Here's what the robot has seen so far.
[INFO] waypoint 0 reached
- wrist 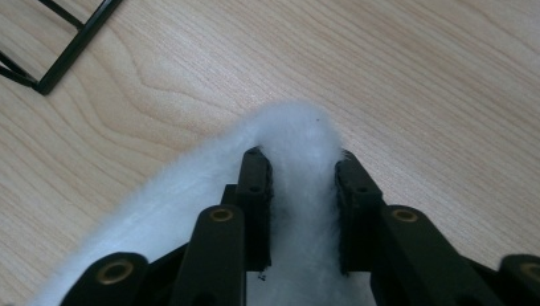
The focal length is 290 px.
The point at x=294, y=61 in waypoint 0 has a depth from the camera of 12.0 cm.
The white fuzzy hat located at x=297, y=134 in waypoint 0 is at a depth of 9.5 cm.
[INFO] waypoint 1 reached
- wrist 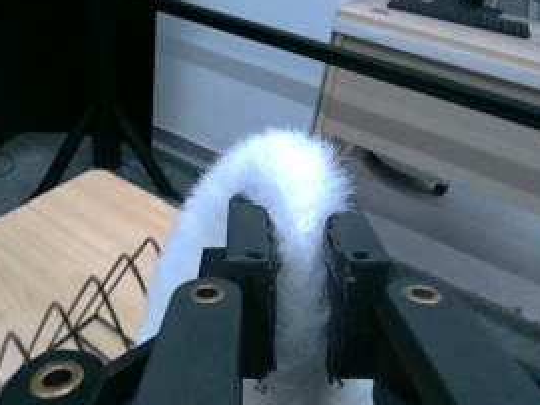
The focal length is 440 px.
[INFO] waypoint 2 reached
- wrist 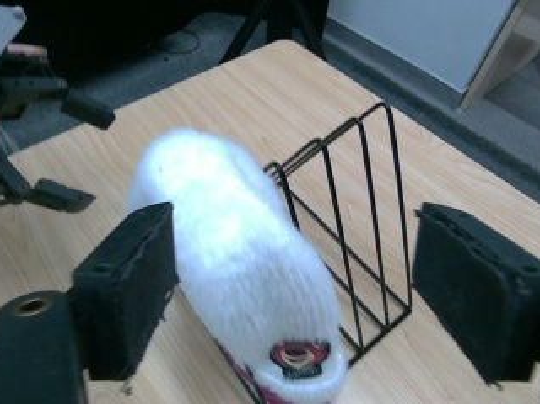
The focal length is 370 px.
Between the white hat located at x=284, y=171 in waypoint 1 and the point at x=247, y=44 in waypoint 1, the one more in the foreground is the white hat located at x=284, y=171 in waypoint 1.
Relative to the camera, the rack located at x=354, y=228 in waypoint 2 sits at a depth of 38.9 cm.
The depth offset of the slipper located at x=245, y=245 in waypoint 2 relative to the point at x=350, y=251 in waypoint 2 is -18.2 cm.
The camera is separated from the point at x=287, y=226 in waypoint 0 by 9.2 cm.
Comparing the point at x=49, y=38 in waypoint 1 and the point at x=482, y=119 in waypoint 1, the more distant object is the point at x=49, y=38 in waypoint 1.
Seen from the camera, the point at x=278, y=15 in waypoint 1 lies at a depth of 136.8 cm.
